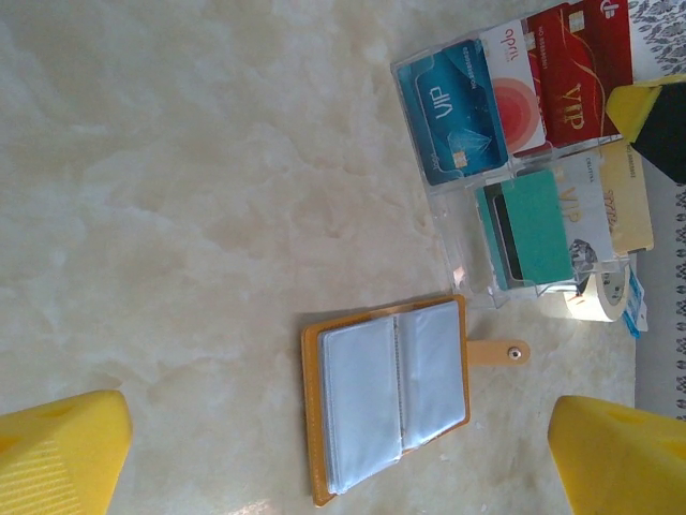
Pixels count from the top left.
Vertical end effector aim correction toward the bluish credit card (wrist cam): Up.
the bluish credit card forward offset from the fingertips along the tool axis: 24 centimeters.
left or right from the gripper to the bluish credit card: Right.
